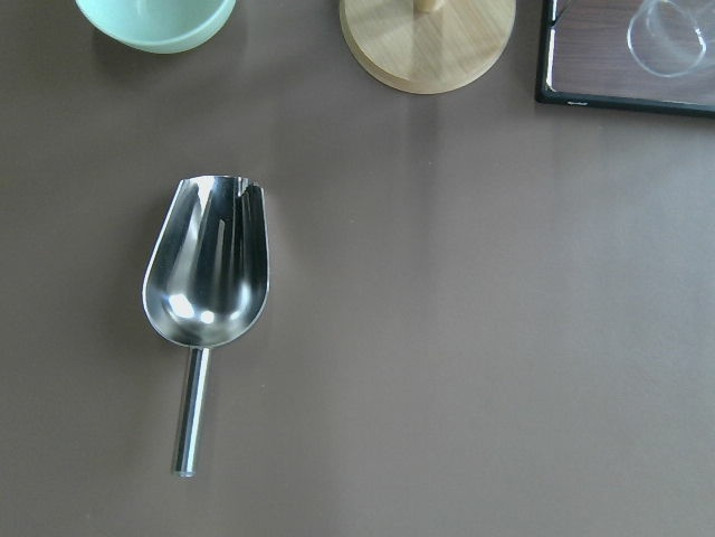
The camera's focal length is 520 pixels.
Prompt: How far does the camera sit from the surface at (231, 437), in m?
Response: Approx. 0.431 meters

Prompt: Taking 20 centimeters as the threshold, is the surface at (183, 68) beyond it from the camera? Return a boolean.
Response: True

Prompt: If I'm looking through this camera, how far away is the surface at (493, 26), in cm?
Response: Approx. 43.0 centimeters

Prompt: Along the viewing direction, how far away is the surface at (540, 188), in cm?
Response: Approx. 43.5 centimeters

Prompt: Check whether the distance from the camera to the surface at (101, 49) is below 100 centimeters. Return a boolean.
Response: True

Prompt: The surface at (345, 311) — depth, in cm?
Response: Approx. 43.4 centimeters

